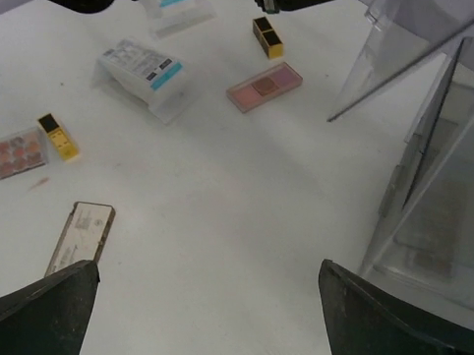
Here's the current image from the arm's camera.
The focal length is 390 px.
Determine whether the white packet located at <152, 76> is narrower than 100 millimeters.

yes

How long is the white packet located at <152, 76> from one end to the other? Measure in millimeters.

144

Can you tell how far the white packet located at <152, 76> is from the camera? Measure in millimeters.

536

